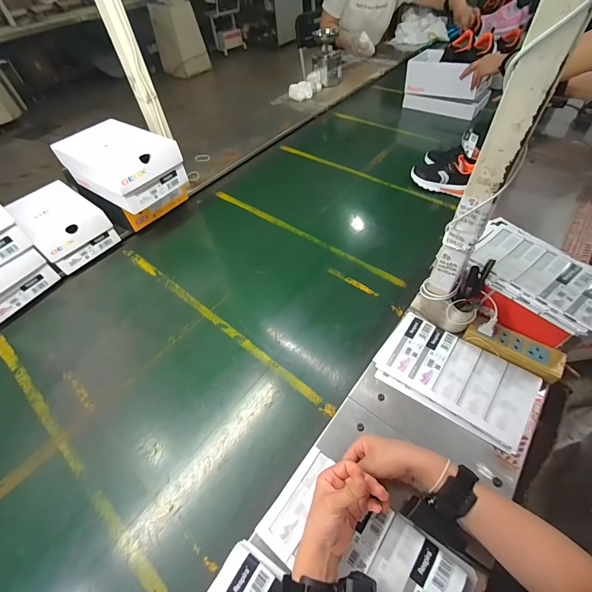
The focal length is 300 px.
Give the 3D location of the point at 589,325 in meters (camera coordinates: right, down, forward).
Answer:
(0.453, 0.045, 0.468)

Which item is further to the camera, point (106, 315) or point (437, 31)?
point (437, 31)

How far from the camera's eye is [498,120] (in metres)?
0.35

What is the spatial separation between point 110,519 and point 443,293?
67.2 centimetres

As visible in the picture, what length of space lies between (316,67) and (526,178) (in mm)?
1027

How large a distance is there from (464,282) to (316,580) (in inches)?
19.72

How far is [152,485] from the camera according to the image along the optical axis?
50.1 centimetres

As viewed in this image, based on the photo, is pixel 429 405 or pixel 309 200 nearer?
pixel 429 405

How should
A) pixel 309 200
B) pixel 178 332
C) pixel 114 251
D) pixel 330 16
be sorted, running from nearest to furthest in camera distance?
pixel 178 332 < pixel 114 251 < pixel 309 200 < pixel 330 16

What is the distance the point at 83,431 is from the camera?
0.56 meters

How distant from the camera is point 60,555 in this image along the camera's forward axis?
1.537 ft

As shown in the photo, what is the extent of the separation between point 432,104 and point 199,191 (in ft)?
3.35

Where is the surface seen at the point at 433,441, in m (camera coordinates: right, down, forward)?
(0.225, 0.238, 0.495)

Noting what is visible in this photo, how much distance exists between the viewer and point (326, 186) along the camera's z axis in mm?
1013

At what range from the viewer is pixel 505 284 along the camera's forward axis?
0.53 m

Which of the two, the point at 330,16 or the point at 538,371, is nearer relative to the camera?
the point at 538,371

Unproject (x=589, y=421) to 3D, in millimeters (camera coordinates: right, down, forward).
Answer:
(1030, 440, 1063)

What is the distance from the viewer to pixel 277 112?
1264mm

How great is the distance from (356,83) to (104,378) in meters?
1.65

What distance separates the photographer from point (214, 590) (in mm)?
384

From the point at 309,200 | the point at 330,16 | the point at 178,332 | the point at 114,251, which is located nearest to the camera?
the point at 178,332

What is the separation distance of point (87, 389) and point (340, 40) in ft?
6.50

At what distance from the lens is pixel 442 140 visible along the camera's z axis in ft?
4.26
